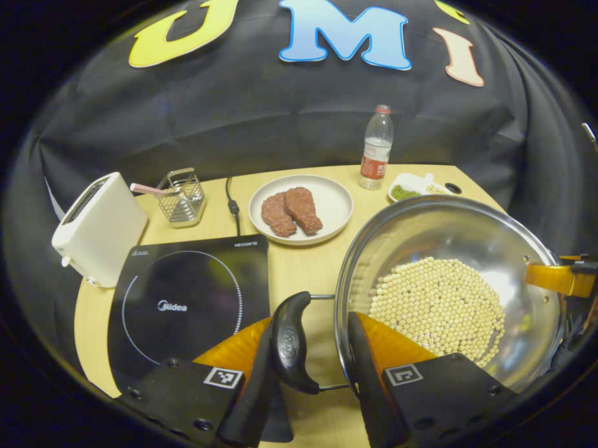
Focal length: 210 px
The camera is separated from the cooktop at <187, 308> by 23 cm.
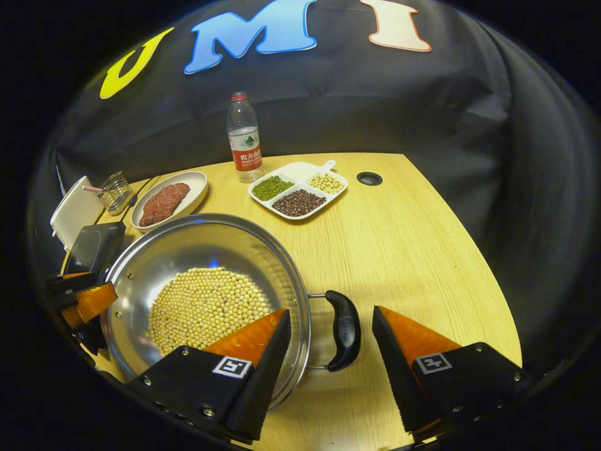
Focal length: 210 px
The camera is separated from the pot at <188, 250> by 25 cm.
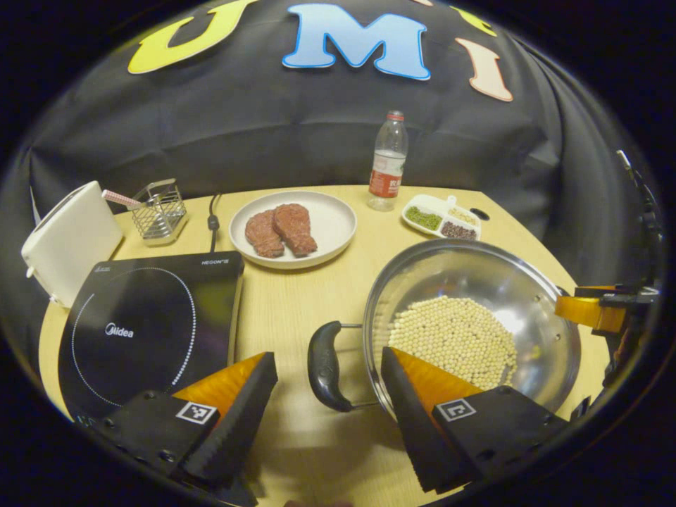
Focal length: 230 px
The camera is separated from the steel pot at <472, 271> by 27 cm.
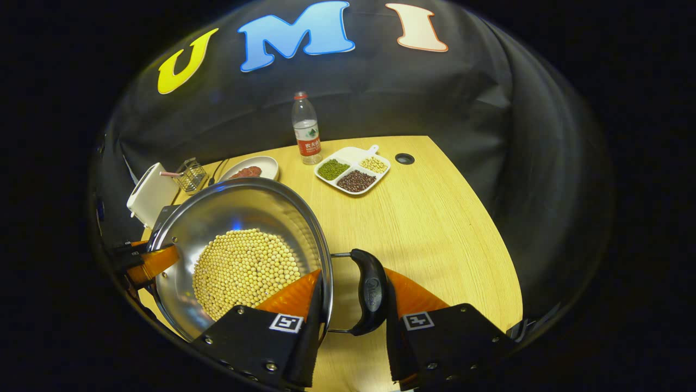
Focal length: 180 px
The camera is separated from the table at <435, 218> by 32 cm.
